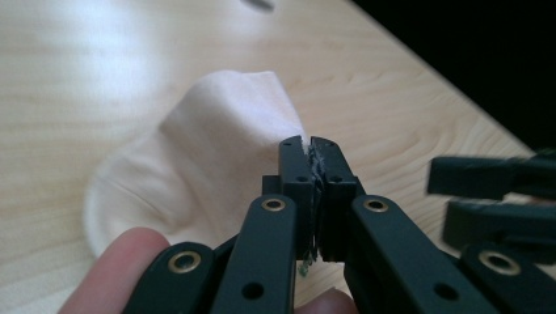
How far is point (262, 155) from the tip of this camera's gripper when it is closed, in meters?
0.020

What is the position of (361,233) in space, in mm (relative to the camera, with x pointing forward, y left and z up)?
(68, -20, -18)

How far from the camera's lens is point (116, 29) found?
0.228m

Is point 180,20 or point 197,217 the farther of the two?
point 180,20

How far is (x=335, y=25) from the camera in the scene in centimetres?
43.2

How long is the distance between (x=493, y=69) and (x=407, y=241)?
0.515 m

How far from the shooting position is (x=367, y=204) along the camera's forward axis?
0.074 meters

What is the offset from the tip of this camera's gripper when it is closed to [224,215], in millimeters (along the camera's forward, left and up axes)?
(27, 36, -21)

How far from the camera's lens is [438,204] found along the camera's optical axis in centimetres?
23.4

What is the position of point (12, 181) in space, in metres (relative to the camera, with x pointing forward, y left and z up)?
(0.128, 0.120, -0.011)

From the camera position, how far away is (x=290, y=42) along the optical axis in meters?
0.334

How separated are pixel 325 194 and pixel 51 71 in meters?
0.193

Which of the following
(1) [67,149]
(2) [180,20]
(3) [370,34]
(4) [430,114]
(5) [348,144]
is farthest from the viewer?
(3) [370,34]

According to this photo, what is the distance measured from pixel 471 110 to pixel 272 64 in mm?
317

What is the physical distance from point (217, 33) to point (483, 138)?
13.67 inches

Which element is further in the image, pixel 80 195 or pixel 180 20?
pixel 180 20

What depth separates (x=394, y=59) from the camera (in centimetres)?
43.0

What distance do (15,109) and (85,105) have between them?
0.032 meters

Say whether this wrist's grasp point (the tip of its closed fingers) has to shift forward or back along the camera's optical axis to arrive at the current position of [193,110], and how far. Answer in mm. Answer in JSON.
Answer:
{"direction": "forward", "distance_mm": 26}

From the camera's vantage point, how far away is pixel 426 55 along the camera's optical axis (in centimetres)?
51.1

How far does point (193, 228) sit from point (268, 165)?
0.052m

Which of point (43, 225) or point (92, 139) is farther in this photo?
point (92, 139)

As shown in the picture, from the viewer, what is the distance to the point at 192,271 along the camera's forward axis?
0.183ft

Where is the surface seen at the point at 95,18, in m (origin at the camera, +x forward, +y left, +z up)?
(0.227, 0.147, 0.112)

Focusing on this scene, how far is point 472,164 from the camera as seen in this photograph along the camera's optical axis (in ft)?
0.498

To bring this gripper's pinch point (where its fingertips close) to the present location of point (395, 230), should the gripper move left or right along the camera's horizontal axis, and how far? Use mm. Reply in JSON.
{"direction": "right", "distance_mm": 17}

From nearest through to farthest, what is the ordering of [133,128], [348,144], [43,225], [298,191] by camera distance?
1. [298,191]
2. [43,225]
3. [133,128]
4. [348,144]
